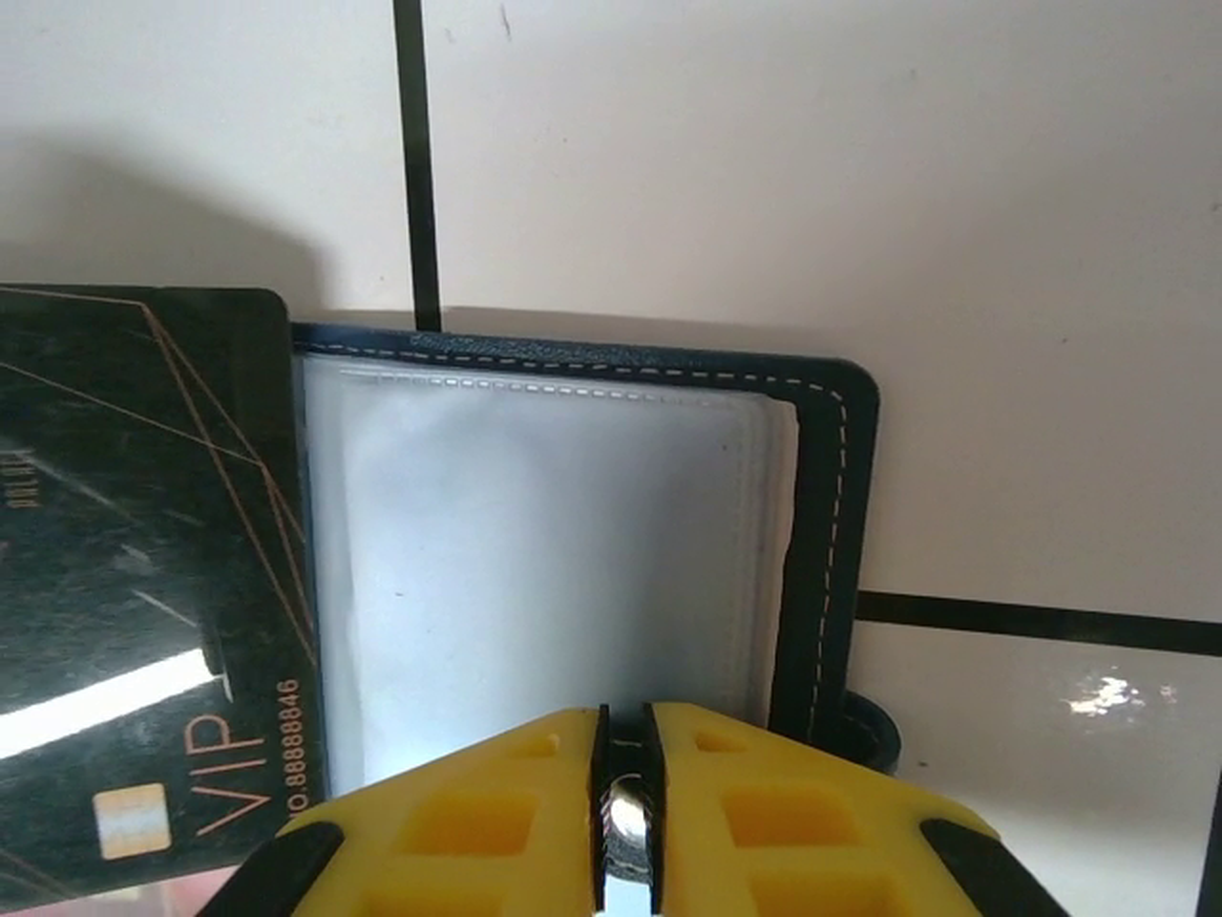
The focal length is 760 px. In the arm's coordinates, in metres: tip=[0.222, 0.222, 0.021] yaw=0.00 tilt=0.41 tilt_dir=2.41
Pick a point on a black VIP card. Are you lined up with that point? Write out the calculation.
Black VIP card: pixel (134, 633)
Going straight down, the gripper lands at: (634, 732)
Gap right in the picture ≈ -0.066 m
Gap up in the picture ≈ 0.011 m
Picture right, in the arm's axes = (cos(yaw), sin(yaw)) = (cos(0.00), sin(0.00)) = (1.000, 0.000)
Picture up, in the arm's axes = (-sin(yaw), cos(yaw)) = (0.000, 1.000)
Move = gap right × picture right + gap up × picture up = -0.066 × (1.000, 0.000) + 0.011 × (0.000, 1.000) = (-0.066, 0.011) m
Goal = tip + move = (0.222, 0.222) + (-0.066, 0.011) = (0.156, 0.233) m
Distance to move = √((-0.066)² + 0.011²) = 0.067 m
Lined up (within 0.02 m)? 0.067 ≥ 0.02, so no
